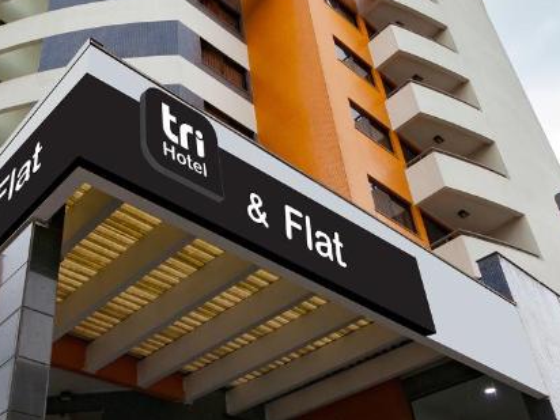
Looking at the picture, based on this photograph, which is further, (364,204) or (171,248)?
(364,204)

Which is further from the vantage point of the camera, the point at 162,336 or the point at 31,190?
the point at 162,336

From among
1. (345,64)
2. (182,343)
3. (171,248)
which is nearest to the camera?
(171,248)

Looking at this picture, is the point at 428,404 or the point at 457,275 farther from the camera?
the point at 428,404

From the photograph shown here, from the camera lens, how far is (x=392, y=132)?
19581 millimetres

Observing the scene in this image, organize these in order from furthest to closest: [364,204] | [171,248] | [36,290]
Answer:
[364,204]
[171,248]
[36,290]

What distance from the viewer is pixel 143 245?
8.00m

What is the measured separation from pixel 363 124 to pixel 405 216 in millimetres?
2898

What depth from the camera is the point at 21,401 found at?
4.82 meters

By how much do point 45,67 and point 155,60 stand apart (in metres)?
2.66

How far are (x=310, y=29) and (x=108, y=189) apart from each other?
1400 centimetres

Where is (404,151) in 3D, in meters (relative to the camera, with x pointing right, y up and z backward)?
(3.50, 1.64, -20.45)

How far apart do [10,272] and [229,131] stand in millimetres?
2798

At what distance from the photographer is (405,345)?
439 inches

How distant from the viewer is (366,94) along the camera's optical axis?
64.2 ft

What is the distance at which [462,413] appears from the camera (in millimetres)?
12813

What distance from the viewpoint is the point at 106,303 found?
8823mm

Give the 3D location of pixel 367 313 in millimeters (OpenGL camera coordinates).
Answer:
(1008, -1244, -8103)

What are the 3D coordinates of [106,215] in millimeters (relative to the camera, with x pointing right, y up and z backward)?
(-1887, -58, -7063)

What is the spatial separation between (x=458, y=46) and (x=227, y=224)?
18.7 m

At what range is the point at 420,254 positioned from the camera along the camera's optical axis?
961 centimetres

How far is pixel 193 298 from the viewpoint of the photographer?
869 centimetres

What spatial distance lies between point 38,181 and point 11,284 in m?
0.96
